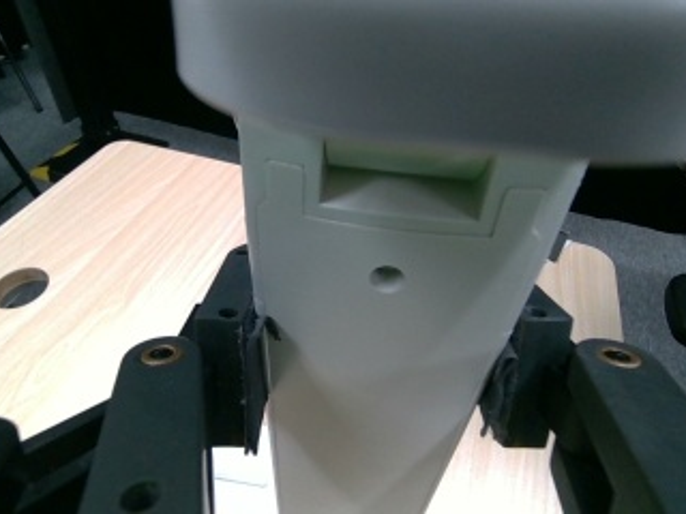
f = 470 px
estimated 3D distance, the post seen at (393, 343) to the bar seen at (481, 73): 48 millimeters.
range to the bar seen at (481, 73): 41 millimeters.
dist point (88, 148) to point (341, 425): 1738 millimeters.
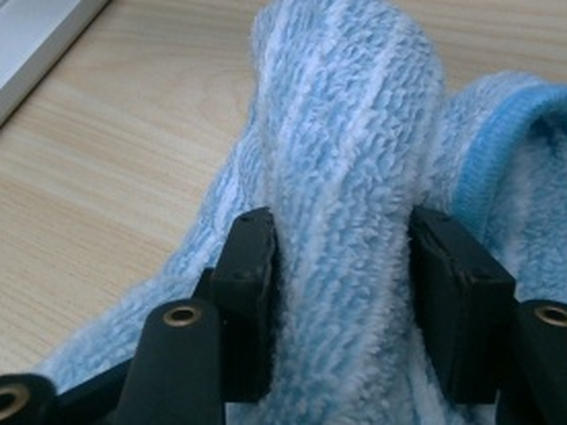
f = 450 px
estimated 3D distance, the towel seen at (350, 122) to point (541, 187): 49 millimeters.
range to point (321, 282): 77 millimeters.
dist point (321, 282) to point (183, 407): 34 millimeters.
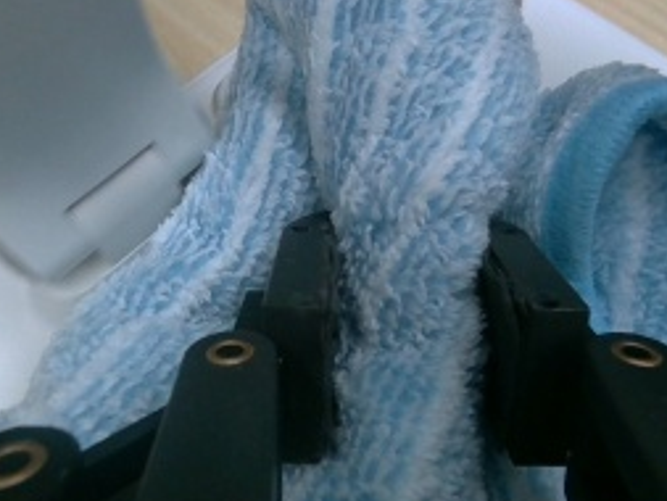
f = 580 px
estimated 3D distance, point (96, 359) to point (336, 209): 45 millimeters.
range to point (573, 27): 160 millimeters.
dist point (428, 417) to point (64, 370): 57 millimeters.
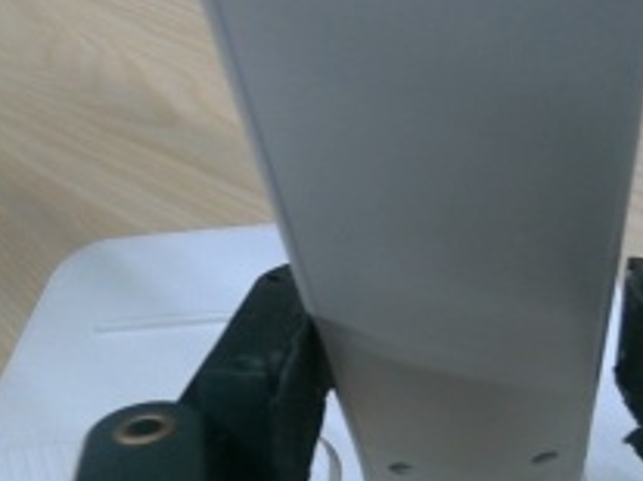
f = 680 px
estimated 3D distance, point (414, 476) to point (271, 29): 81 millimeters.
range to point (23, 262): 253 millimeters.
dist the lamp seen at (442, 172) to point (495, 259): 13 millimeters.
